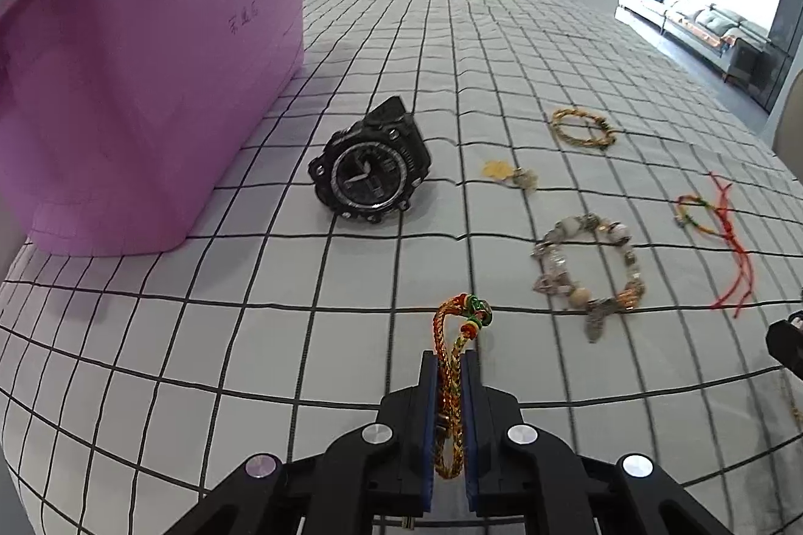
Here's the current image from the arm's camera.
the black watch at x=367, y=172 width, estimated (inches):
2.4
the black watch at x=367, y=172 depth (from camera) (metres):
0.182
